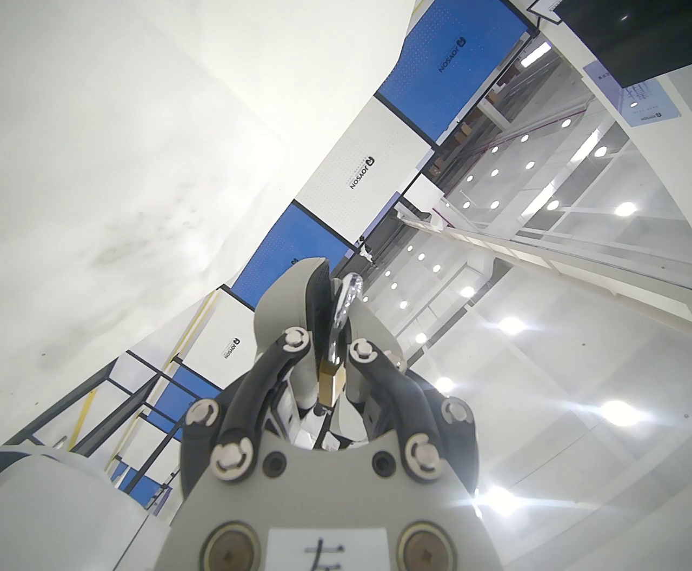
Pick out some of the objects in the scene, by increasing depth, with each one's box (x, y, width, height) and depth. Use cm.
blue partition panel: [378, 0, 149, 141]; 240.4 cm
white partition panel: [297, 98, 133, 144]; 284.8 cm
blue partition panel: [231, 204, 117, 104]; 320.8 cm
white partition panel: [184, 293, 73, 96]; 378.7 cm
blue partition panel: [147, 367, 72, 74]; 382.2 cm
white partition panel: [121, 422, 45, 48]; 405.0 cm

